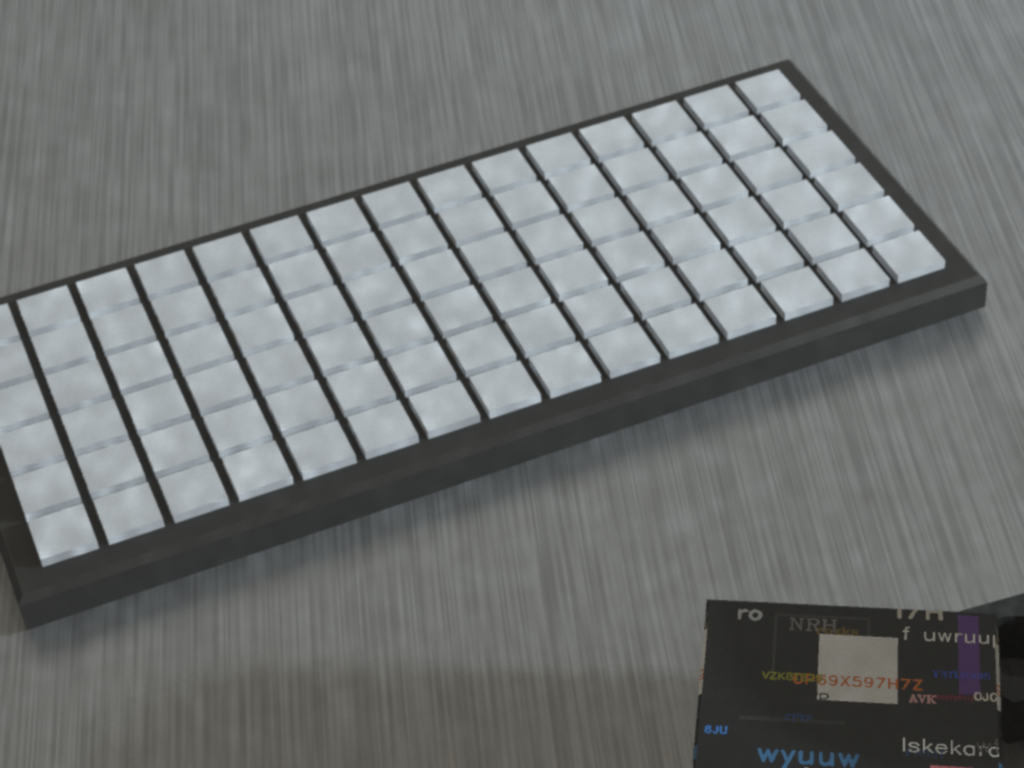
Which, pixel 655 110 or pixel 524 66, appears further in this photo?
pixel 524 66

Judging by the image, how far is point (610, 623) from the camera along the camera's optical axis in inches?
24.56

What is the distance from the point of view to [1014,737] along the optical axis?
22.99 inches

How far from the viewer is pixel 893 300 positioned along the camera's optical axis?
0.69 metres

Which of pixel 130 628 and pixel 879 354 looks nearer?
pixel 130 628

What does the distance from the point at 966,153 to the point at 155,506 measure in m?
0.30

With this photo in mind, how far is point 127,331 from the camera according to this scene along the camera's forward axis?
0.70 metres

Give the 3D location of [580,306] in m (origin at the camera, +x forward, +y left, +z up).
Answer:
(0.694, -0.021, 0.023)

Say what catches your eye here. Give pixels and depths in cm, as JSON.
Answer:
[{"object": "keyboard", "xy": [444, 331], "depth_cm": 69.0}]

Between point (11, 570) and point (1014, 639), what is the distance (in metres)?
0.27

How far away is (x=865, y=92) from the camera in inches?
31.10

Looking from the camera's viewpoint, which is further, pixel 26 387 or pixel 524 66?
pixel 524 66

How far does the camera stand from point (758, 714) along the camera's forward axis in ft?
1.70

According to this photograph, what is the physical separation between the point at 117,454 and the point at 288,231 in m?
0.11

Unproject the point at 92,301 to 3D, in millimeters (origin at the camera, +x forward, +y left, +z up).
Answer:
(711, 130, 25)

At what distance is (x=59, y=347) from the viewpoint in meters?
0.70

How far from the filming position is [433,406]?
666 mm

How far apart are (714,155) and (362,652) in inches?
8.54
